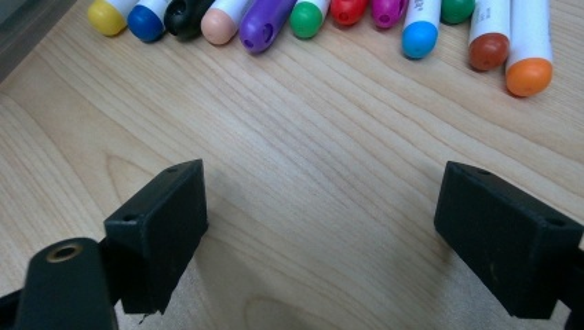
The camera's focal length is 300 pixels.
(1) depth from camera for the markers near (266, 21)
Answer in a sentence.
Solution: From where the picture was taken, the markers near (266, 21) is about 12.9 cm away.
(2) Which object, the spot at (39, 88) or the spot at (258, 231), has more distance to the camera? Answer in a sentence.
Solution: Looking at the spot at (39, 88) and the spot at (258, 231), the one further back is the spot at (39, 88).
(3) Is the spot at (575, 107) nearer than 8 cm to the camera or not? Answer yes or no.
Solution: no
(4) Say which is more distant from the camera: the spot at (307, 283) or the spot at (544, 308). Answer in a sentence.
Solution: Of the pair the spot at (307, 283) and the spot at (544, 308), the one farther out is the spot at (307, 283).
